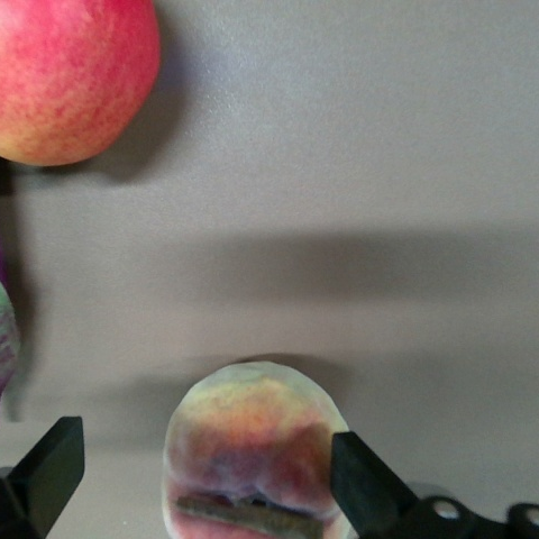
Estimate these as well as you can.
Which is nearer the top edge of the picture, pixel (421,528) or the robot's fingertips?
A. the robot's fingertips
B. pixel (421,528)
A
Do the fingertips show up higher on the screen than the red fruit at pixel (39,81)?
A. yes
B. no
B
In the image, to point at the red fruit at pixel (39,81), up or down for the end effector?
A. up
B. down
A
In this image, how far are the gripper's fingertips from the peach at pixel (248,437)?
0.017 m.
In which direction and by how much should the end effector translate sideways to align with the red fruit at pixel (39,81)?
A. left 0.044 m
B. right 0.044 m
A
